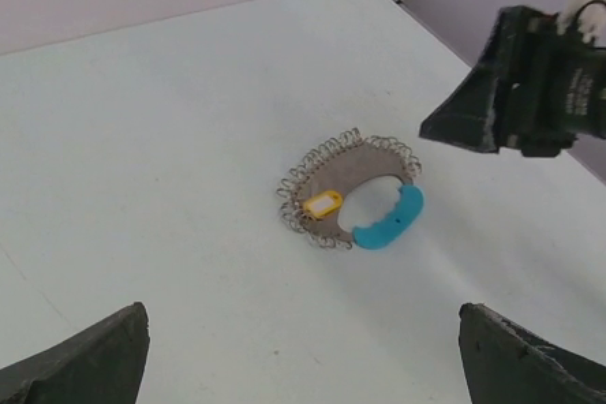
Right or left: which way to slide the gripper toward the yellow tag? Right.
how much do we shift the wrist sideways to center the fingers on the metal spring
A rough figure will do. 13 millimeters to the left.
How much reach is still needed along the approach axis to get level with the metal spring? A rough figure will do. Roughly 308 millimeters.
